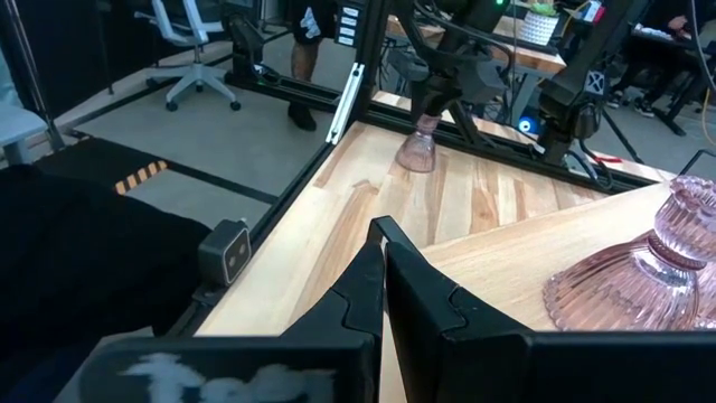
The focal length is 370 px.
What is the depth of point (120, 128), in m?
2.054
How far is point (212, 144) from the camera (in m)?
2.082
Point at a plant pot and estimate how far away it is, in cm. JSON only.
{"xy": [538, 27], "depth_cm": 161.0}
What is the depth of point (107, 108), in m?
2.187
